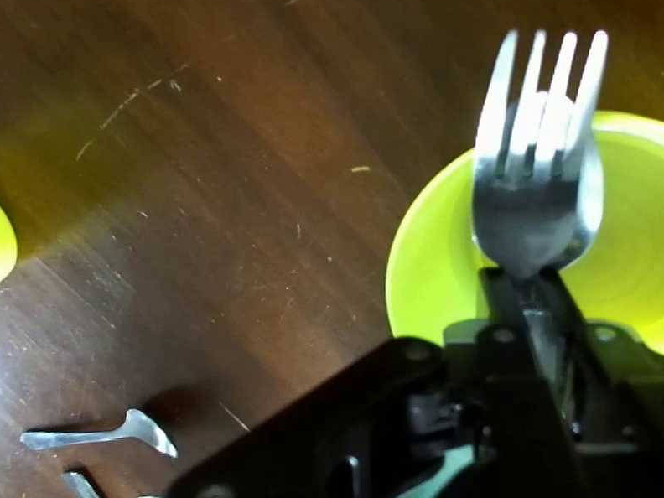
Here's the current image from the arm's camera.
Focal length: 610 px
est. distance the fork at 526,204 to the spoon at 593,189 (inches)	0.8
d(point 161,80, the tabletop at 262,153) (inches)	1.8
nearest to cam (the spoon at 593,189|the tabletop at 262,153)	spoon
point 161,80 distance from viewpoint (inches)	9.3
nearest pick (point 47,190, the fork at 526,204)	fork at 526,204
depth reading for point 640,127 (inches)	5.6
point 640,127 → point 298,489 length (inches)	4.5
